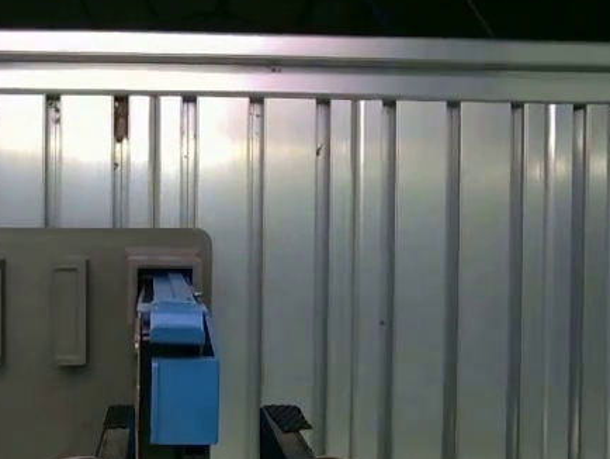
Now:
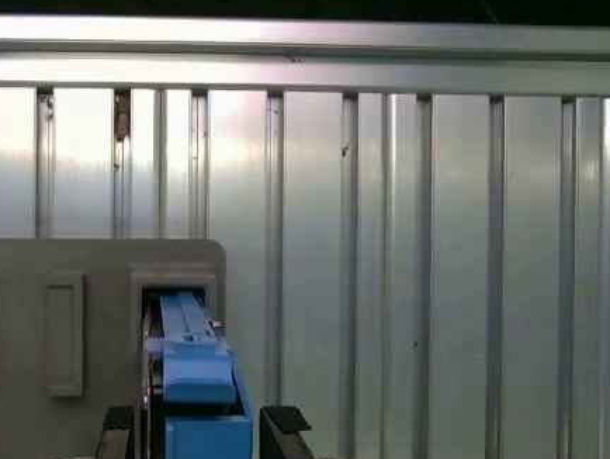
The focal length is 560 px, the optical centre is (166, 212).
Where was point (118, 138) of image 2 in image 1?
[118, 140]
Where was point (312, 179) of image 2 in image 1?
[289, 176]
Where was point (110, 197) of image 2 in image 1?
[110, 192]
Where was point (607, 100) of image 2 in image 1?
[552, 106]
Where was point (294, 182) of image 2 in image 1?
[273, 179]
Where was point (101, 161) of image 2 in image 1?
[103, 160]
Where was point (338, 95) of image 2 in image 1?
[312, 101]
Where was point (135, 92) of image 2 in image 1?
[132, 98]
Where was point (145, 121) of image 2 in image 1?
[141, 125]
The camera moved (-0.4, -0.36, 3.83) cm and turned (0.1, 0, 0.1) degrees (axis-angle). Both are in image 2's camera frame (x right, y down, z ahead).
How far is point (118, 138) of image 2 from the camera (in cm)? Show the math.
Match in image 1: (118, 140)
Lens distortion: small
Without the rotation = (118, 140) rotated by (-0.1, 0, -0.1) degrees = (118, 141)
Disparity in y = 141 - 138 = 3 px, too small to triangulate
Depth: about 29.2 cm
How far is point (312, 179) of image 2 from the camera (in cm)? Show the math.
Match in image 1: (289, 176)
Lens distortion: small
Without the rotation = (289, 176) rotated by (-0.1, 0, -0.1) degrees = (289, 177)
Disparity in x = 289 - 312 = -23 px
Pixels from centre = 289 - 166 = 123 px
Depth = (focal length * move right - pixels from centre * move ahead) / disparity = (560 * (-0.4) - 123 * 3.83) / (-23) = (-224 - 471.09) / (-23) = -695.09 / (-23) = 30.2 cm
